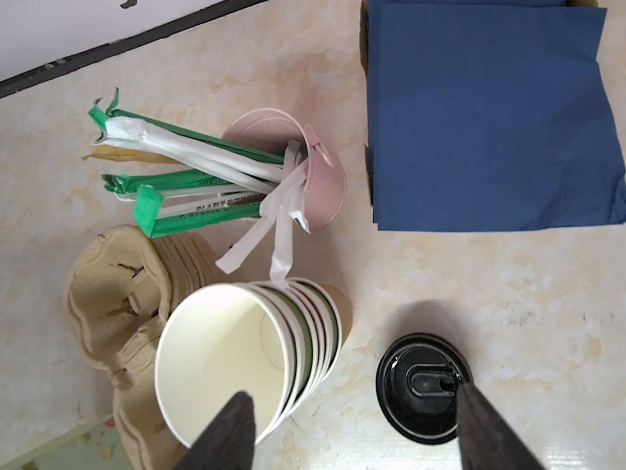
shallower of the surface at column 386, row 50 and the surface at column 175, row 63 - The surface at column 386, row 50.
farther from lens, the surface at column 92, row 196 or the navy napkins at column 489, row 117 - The surface at column 92, row 196.
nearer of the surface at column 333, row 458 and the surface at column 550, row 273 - The surface at column 550, row 273.
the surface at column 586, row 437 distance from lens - 30.0 cm.
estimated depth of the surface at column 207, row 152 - 28.2 cm.
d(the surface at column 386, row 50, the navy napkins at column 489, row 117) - 11.2 cm.
